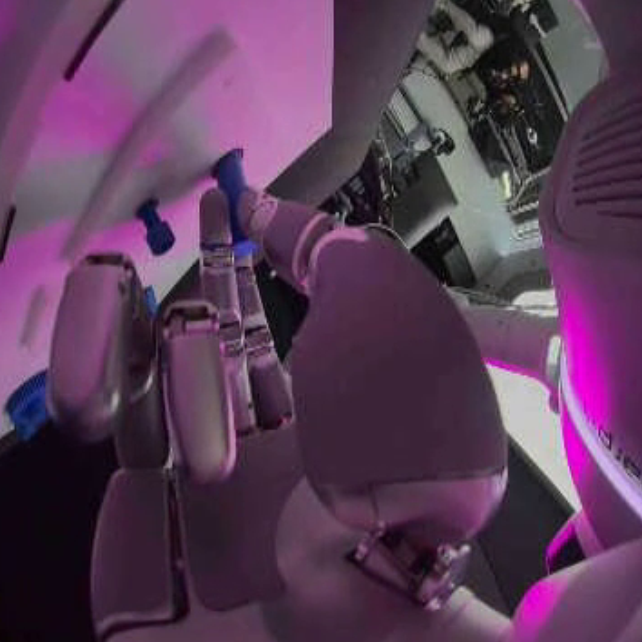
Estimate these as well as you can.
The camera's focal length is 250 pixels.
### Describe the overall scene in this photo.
A jointed robot hand reaches toward a pale surface lit in pink and magenta, with several small blue parts on or near it. Part of a light-colored robot body shows on the right. In the background at the top right there is a cluttered area with equipment.

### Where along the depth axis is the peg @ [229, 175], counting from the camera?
11.2 centimetres.

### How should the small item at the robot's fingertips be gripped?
Gently, between thumb and fingertip

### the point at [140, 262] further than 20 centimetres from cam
Nope.

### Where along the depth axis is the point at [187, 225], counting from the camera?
14.9 centimetres.

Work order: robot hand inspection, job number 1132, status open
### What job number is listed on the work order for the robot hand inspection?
Job number 1132

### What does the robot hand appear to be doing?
Grasping a small blue part

